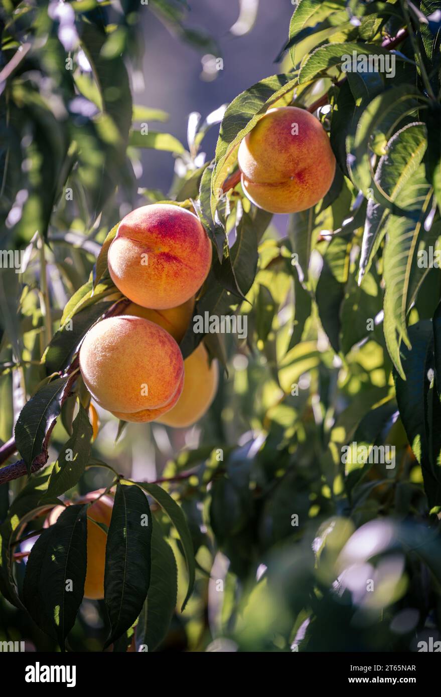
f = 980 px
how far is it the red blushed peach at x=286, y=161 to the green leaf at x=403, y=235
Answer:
10.3 centimetres.
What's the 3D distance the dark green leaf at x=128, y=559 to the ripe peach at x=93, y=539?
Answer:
10.4 centimetres.
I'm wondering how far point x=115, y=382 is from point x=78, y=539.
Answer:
11.0 centimetres.
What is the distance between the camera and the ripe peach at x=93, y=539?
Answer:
71.4 centimetres.
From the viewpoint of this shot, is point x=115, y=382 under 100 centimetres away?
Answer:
Yes.
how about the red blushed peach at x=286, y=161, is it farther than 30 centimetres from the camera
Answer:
Yes.
